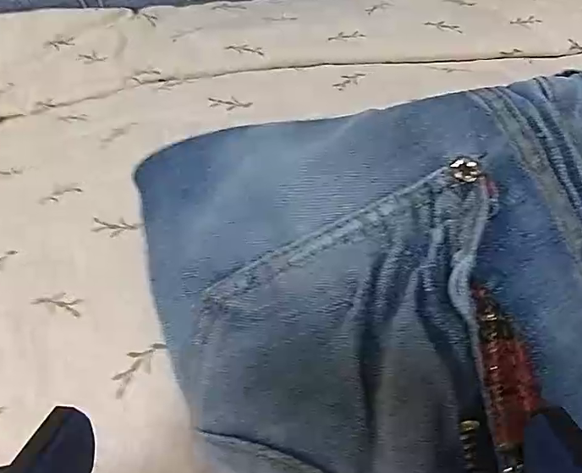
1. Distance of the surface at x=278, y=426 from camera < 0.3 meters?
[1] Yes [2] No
[1]
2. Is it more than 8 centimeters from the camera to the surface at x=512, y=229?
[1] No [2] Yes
[2]
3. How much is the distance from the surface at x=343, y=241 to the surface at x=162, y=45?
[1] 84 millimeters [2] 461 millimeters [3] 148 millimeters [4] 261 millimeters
[4]
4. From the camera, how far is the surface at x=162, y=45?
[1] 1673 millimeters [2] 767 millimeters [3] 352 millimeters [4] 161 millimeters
[3]
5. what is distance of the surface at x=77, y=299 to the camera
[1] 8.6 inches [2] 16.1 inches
[1]
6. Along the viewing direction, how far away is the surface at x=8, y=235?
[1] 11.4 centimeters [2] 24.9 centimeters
[2]
